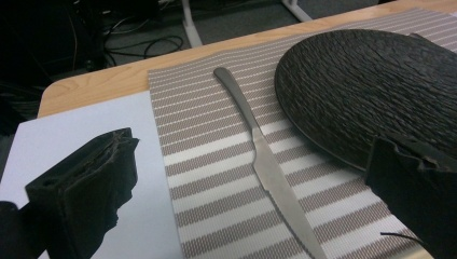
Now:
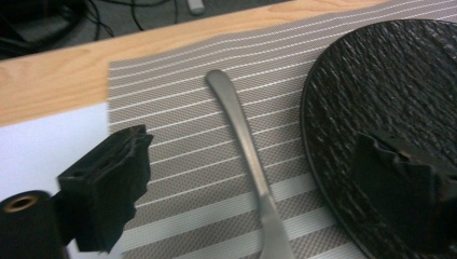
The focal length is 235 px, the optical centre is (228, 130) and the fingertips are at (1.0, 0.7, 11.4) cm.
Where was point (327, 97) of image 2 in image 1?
[292, 74]
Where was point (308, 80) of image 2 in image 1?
[279, 64]
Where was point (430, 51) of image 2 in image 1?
[361, 47]
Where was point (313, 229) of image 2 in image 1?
[288, 147]
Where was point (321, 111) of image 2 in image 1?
[289, 81]
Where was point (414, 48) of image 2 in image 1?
[350, 46]
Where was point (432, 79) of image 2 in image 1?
[363, 63]
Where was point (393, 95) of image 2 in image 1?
[337, 72]
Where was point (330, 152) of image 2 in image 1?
[295, 101]
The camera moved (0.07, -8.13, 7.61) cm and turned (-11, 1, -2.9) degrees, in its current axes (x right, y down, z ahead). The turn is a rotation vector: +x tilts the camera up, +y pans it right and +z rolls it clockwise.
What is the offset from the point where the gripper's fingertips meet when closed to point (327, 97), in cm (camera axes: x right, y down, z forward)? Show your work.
In image 1: (292, 74)
Lens distortion: small
Corrected for the turn = (292, 74) rotated by (11, -1, 2.9) degrees = (296, 27)
Disparity in y = 27 - 97 = -70 px
Pixels from centre = 27 - 130 = -103 px
Depth = (focal length * move down - pixels from centre * move ahead) / disparity = (235 * (-8.13) - (-103) * 7.61) / (-70) = (-1910.55 - (-783.83)) / (-70) = -1126.72 / (-70) = 16.1 cm
Right of the camera = (x - centre x) * depth / focal length = (327 - 228) * 16.1 / 235 = 6.8 cm
Down from the camera = (y - centre y) * depth / focal length = (97 - 130) * 16.1 / 235 = -2.3 cm
From the fingertips = (right, down, depth) - fingertips = (6.8, -2.3, 16.1) - (1.0, 0.7, 11.4) = (5.8, -3.0, 4.7) cm
Between the fingers? no
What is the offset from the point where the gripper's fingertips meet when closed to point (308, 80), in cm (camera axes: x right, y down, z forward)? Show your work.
In image 1: (279, 64)
Lens distortion: small
Corrected for the turn = (279, 64) rotated by (11, -1, 2.9) degrees = (283, 15)
Disparity in y = 15 - 80 = -65 px
Pixels from centre = 15 - 130 = -115 px
Depth = (focal length * move down - pixels from centre * move ahead) / disparity = (235 * (-8.13) - (-115) * 7.61) / (-65) = (-1910.55 - (-875.15)) / (-65) = -1035.4 / (-65) = 15.9 cm
Right of the camera = (x - centre x) * depth / focal length = (308 - 228) * 15.9 / 235 = 5.4 cm
Down from the camera = (y - centre y) * depth / focal length = (80 - 130) * 15.9 / 235 = -3.4 cm
From the fingertips = (right, down, depth) - fingertips = (5.4, -3.4, 15.9) - (1.0, 0.7, 11.4) = (4.4, -4.1, 4.5) cm
Between the fingers? no
